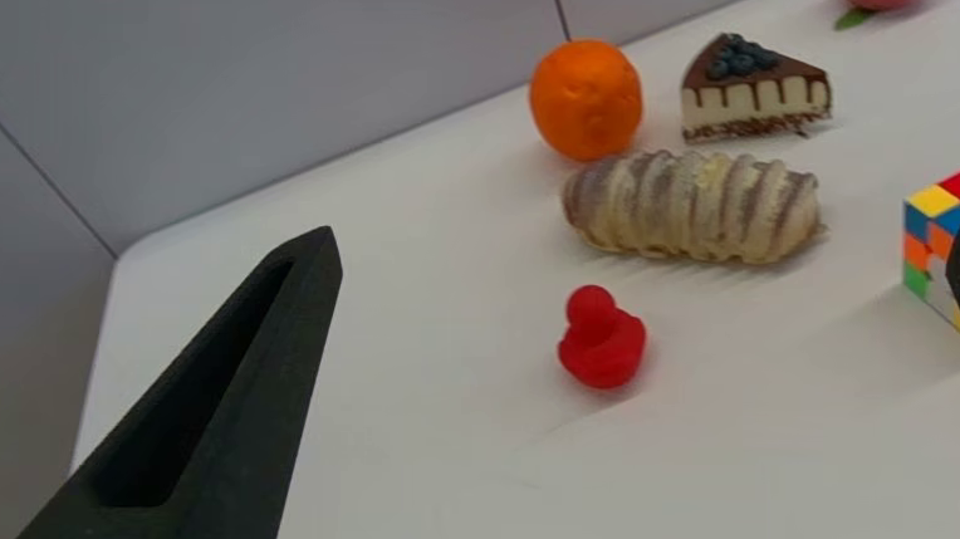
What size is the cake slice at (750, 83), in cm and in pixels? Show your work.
True span ≈ 8.9 cm
Edges: (682, 91), (826, 75)
Span in the image = √((826 − 682)² + (91 − 75)²) = 145 px
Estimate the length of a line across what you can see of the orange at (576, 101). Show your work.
True span ≈ 7.0 cm
Edges: (533, 113), (639, 86)
Span in the image = √((639 − 533)² + (113 − 86)²) = 109 px
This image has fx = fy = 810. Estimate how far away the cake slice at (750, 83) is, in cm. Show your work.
Distance from the camera = focal length × true span / span in the image = 810 × 8.9 / 145 = 49.7 cm
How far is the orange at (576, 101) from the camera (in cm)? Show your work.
Distance from the camera = focal length × true span / span in the image = 810 × 7.0 / 109 = 52.0 cm
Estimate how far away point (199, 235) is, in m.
0.618
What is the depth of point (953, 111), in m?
0.502
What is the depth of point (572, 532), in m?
0.360
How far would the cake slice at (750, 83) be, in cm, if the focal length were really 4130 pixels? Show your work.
Distance from the camera = focal length × true span / span in the image = 4130 × 8.9 / 145 = 253.5 cm
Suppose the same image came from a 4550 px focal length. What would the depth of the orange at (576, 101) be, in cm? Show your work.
Distance from the camera = focal length × true span / span in the image = 4550 × 7.0 / 109 = 292.2 cm
